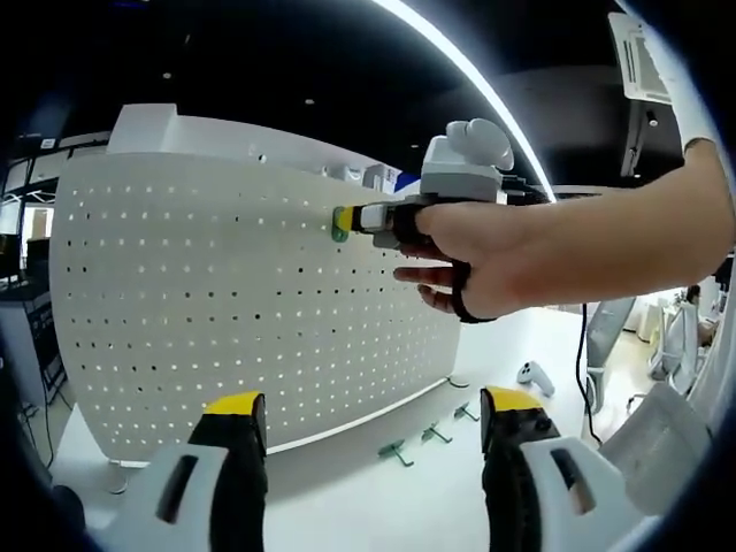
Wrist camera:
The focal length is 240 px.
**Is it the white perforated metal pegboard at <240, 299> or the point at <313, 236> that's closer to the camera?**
the white perforated metal pegboard at <240, 299>

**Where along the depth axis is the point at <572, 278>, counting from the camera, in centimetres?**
9.3 cm

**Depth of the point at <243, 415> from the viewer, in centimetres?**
7.8 cm

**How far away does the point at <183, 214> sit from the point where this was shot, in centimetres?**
17.8 cm

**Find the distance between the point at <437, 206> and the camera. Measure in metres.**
0.168 m

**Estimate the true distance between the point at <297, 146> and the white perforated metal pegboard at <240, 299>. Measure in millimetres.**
2955 mm

